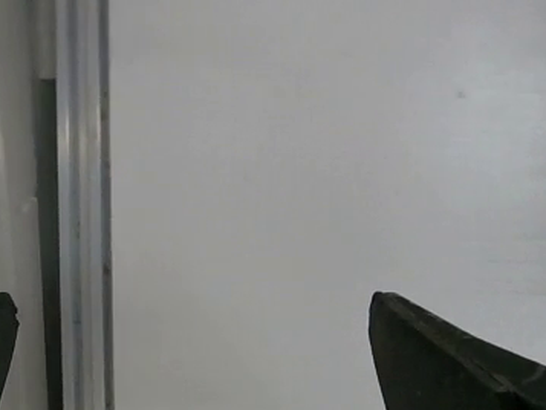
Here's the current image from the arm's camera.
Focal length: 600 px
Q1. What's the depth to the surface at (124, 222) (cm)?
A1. Approximately 44.9 centimetres.

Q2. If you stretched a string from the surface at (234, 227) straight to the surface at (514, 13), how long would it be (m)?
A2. Approximately 0.236 metres.

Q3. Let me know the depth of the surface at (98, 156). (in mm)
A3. Approximately 450 millimetres.

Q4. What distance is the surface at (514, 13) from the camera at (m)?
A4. Approximately 0.418 metres.

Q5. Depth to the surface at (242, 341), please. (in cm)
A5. Approximately 44.2 centimetres.

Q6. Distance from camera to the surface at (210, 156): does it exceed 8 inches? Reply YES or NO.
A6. YES.

